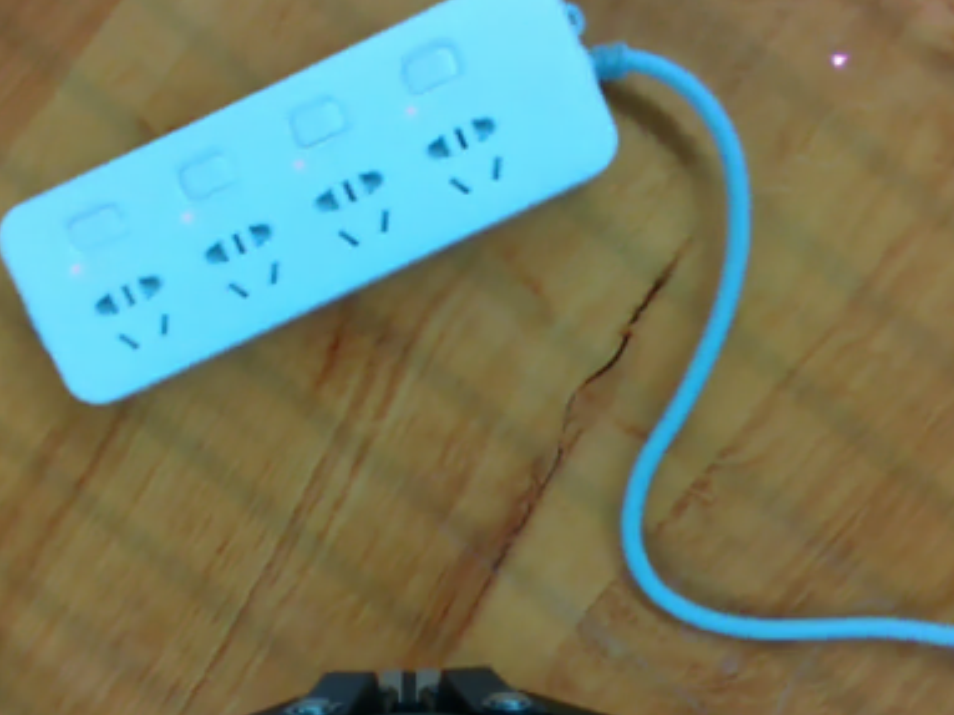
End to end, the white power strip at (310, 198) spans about 21.4cm.
